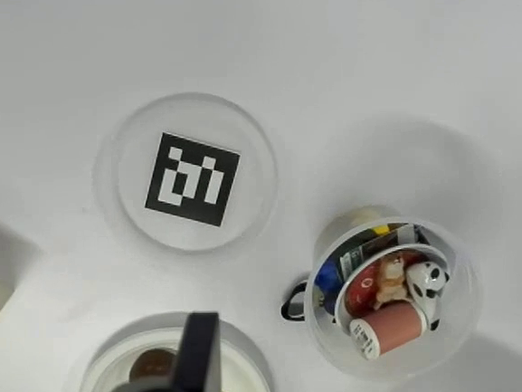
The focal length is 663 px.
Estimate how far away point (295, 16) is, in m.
0.436
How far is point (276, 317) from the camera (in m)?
0.512
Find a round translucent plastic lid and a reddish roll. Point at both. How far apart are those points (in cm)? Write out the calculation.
Round translucent plastic lid: pixel (191, 176), depth ≈ 46.8 cm
Reddish roll: pixel (395, 328), depth ≈ 43.3 cm
Gap in the image plane ≈ 17.2 cm
Depth gap = 46.8 - 43.3 = 3.5 cm
Straight-line distance = √(gap in the image plane² + depth gap²) = √(17.2² + 3.5²) = 17.6 cm
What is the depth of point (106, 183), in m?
0.465
